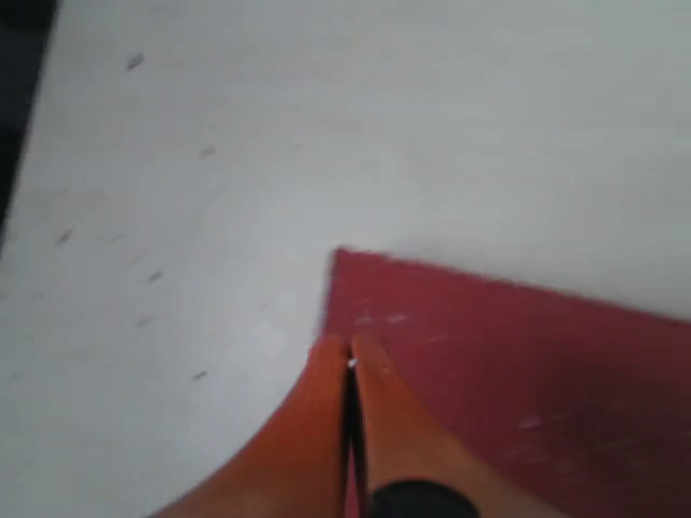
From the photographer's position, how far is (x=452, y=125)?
0.267 metres

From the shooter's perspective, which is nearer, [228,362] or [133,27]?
[228,362]

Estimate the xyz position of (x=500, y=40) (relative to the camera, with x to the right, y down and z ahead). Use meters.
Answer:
(0.079, -0.098, 0.271)

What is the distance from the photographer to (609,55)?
0.840 feet

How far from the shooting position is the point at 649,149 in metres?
0.243

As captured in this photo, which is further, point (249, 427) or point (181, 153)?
point (181, 153)

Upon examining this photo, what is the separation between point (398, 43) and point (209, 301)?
169 millimetres

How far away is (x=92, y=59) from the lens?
330 mm

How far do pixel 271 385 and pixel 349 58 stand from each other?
0.176m

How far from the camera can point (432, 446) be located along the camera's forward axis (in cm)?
7.3

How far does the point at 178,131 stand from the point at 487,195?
17.5cm

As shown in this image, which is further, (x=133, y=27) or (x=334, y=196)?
(x=133, y=27)

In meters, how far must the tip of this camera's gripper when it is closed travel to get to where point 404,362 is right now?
0.090

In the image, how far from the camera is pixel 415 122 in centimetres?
27.2

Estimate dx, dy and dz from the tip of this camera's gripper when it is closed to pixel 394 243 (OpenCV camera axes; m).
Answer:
(0.023, -0.028, 0.142)

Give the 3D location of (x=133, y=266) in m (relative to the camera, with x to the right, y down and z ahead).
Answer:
(-0.116, 0.017, 0.295)

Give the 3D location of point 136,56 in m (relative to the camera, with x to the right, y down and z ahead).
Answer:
(-0.125, -0.107, 0.322)

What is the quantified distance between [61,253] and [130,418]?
0.339 ft

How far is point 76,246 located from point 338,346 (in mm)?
251

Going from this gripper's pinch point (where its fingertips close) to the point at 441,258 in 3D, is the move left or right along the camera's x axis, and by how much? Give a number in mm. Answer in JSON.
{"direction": "right", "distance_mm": 45}

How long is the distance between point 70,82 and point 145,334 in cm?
16.5

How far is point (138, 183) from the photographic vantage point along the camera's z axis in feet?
0.999

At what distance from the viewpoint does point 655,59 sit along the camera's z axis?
25.1cm

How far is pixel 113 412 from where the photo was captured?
0.281 m

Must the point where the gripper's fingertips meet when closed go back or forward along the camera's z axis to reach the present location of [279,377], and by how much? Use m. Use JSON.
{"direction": "forward", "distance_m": 0.143}
